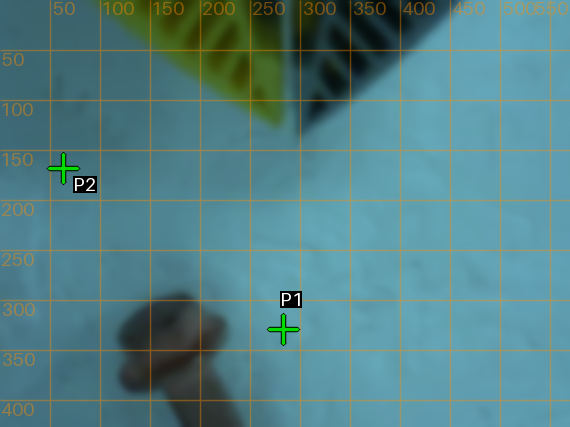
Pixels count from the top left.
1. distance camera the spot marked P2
0.167 metres
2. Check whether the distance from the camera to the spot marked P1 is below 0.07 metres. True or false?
false
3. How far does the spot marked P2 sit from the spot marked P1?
0.108 metres
